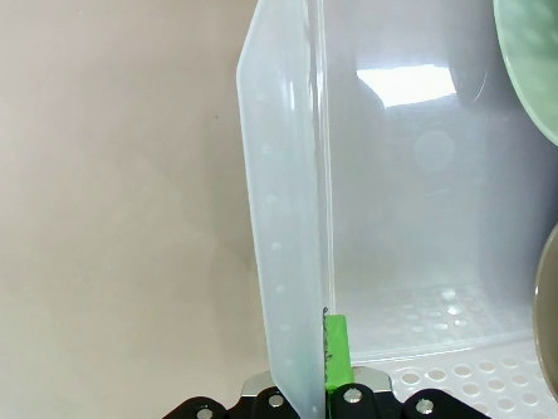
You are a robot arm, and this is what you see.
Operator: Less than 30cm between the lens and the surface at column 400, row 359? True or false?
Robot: true
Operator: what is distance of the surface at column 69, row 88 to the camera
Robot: I'd estimate 16.6cm.
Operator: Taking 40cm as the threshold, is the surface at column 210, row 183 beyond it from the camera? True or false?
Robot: false
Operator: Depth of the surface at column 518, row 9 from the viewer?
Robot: Close to 13.3cm.
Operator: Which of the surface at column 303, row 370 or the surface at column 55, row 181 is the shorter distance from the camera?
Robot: the surface at column 303, row 370
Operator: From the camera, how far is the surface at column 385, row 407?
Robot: Roughly 9.7cm.
